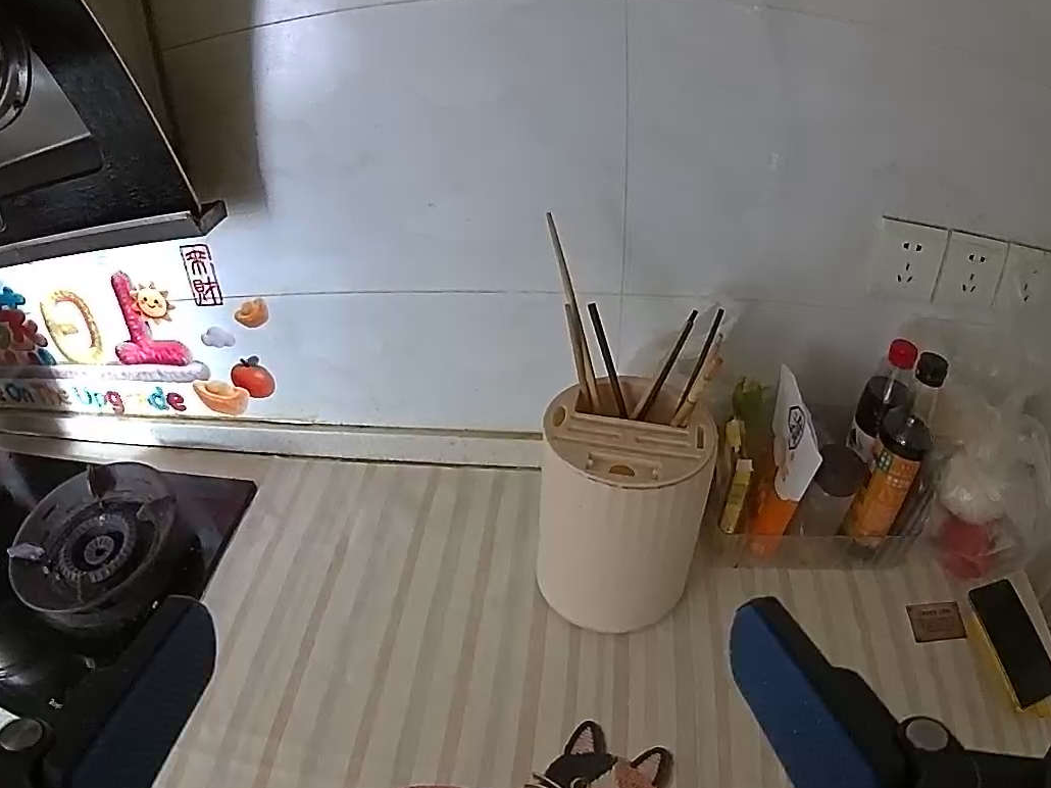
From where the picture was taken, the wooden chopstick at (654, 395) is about 0.510 m away.
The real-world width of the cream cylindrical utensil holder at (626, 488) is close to 0.135 m.
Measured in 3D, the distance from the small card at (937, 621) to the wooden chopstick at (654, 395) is 0.422 m.
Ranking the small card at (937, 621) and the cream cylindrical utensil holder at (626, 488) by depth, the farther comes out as the small card.
